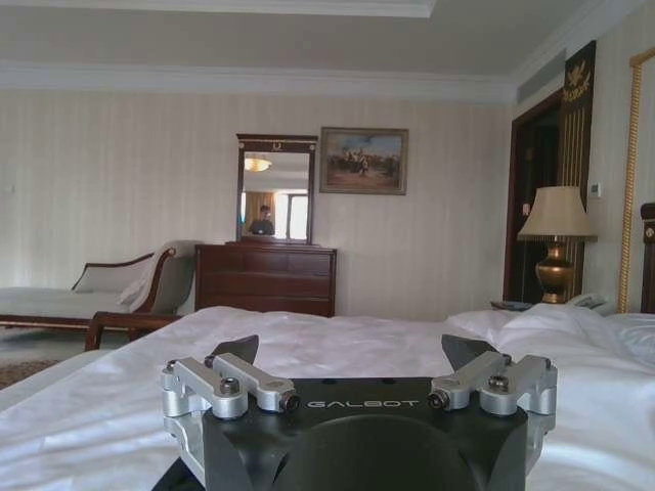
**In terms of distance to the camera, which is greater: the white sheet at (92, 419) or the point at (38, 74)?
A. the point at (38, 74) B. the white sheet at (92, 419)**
A

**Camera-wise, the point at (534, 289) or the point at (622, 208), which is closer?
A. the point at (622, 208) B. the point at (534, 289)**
A

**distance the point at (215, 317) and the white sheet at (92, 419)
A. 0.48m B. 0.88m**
B

